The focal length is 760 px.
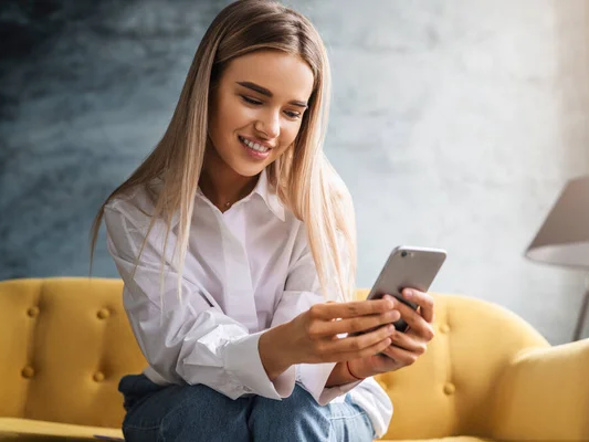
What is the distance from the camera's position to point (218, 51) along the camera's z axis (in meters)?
1.35

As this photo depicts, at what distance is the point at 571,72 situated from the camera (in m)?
2.79

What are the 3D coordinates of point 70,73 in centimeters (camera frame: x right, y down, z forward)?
(-68, -45, 233)

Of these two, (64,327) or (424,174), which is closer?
(64,327)

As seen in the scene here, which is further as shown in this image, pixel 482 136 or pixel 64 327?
pixel 482 136

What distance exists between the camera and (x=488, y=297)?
257 cm

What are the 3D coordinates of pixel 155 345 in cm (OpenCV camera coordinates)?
(-23, 20, 125)

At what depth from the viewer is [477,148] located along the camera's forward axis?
8.67 ft

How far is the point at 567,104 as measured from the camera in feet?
9.10

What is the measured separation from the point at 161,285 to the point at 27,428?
2.17 ft

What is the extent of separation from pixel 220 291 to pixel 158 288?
14 cm

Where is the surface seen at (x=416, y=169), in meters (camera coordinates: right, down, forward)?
(0.41, -0.17, 2.56)

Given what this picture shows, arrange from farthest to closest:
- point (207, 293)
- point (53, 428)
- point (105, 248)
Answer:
point (105, 248) > point (53, 428) > point (207, 293)

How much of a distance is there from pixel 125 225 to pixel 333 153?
121 centimetres

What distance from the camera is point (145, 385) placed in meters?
1.35

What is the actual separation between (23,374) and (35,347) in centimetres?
7

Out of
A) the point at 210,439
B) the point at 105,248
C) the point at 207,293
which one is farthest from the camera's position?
the point at 105,248

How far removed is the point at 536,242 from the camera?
7.44ft

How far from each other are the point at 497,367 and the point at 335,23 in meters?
1.25

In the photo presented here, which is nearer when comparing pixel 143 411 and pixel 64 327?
pixel 143 411

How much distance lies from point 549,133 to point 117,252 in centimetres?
187

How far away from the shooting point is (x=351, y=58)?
8.34 ft

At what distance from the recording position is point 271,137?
4.38 feet
